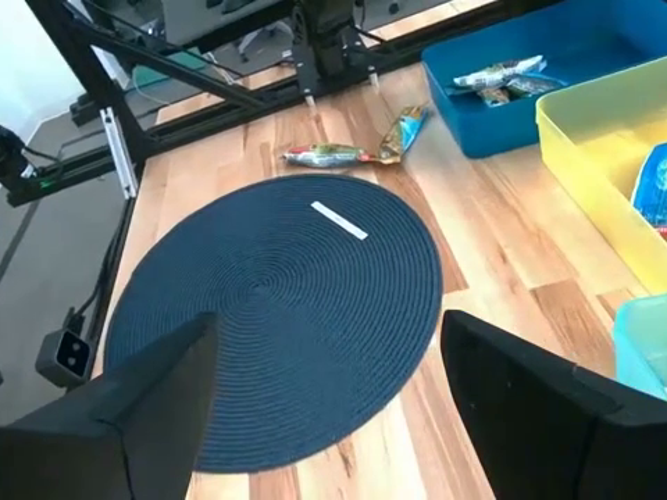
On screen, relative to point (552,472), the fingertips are higher.
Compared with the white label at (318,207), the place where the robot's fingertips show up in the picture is lower.
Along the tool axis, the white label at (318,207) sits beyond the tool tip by 43.5 centimetres.
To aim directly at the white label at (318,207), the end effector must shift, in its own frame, down.
